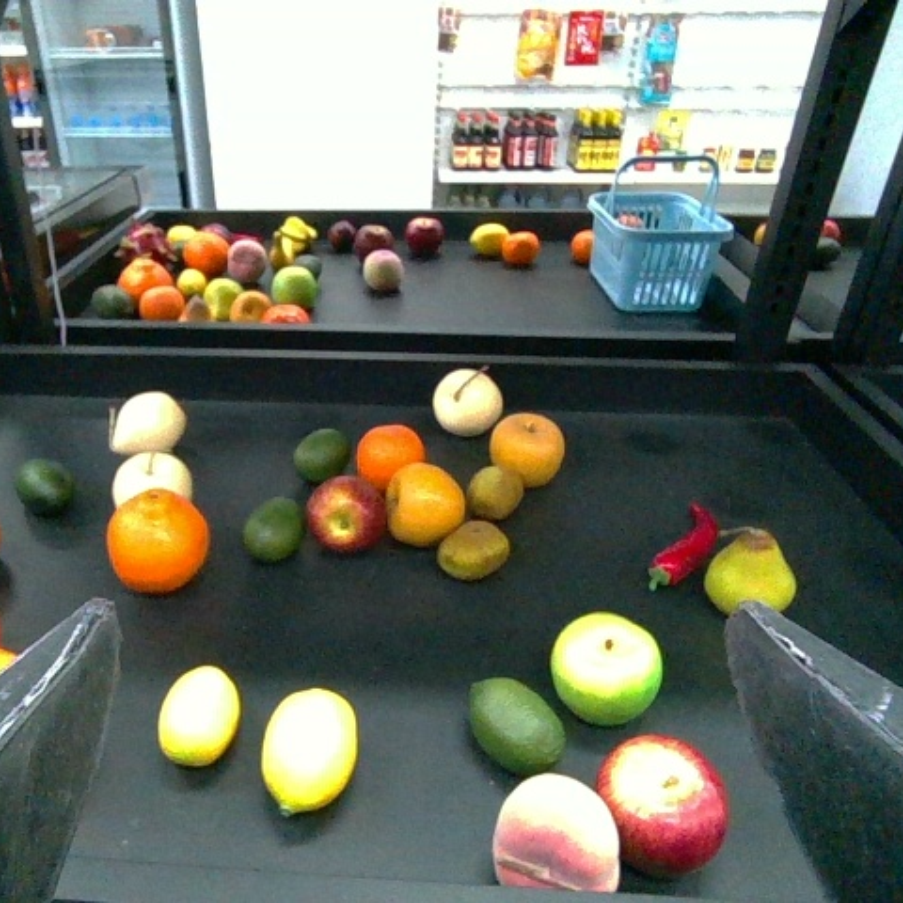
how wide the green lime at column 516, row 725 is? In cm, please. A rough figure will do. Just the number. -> 8
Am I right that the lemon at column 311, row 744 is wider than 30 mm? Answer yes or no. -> yes
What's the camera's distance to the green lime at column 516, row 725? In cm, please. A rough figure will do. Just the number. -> 54
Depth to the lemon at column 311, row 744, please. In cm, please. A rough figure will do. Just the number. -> 52
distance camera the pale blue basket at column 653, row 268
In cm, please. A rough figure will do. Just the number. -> 123
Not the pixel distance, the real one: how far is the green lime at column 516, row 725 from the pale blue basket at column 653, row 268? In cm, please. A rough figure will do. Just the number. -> 94
